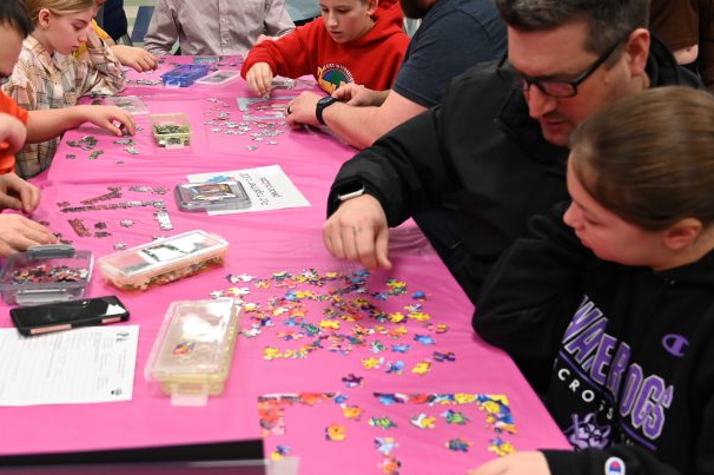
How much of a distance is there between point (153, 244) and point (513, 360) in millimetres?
792

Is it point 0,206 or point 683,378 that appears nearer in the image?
point 683,378

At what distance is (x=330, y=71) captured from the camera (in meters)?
3.37

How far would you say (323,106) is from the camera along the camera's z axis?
9.31ft

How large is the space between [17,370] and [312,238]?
2.63ft

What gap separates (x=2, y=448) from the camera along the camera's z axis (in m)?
1.22

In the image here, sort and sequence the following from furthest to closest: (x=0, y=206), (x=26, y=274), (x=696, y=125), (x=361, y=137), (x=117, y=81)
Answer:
(x=117, y=81)
(x=361, y=137)
(x=0, y=206)
(x=26, y=274)
(x=696, y=125)

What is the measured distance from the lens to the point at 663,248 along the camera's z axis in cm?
132

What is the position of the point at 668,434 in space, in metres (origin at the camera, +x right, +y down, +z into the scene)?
(0.45, 0.29, 1.31)

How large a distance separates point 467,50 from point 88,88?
155 centimetres

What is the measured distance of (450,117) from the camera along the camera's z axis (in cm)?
207

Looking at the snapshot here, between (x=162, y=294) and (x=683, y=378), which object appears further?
(x=162, y=294)

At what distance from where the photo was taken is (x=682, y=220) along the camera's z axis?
1266 millimetres

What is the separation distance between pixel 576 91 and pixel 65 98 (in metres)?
2.09

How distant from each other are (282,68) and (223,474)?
9.46 ft

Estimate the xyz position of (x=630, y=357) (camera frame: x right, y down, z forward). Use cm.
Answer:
(43, 19, 141)

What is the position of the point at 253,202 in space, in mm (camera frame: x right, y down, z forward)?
(-266, -90, 2257)

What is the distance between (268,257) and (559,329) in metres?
0.65

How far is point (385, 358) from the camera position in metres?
1.52

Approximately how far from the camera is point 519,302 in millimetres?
1567

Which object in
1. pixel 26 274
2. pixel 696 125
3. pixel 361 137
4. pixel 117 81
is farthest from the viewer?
pixel 117 81

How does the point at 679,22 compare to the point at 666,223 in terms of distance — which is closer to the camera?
the point at 666,223

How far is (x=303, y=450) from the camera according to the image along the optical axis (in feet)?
4.12
